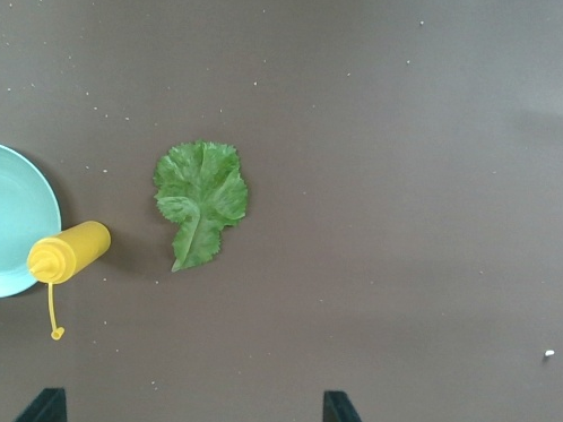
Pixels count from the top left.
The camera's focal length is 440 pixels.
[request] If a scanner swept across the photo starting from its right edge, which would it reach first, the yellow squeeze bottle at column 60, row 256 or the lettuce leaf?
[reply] the lettuce leaf
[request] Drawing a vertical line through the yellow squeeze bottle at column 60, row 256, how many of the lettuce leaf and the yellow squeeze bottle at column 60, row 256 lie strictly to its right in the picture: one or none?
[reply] one
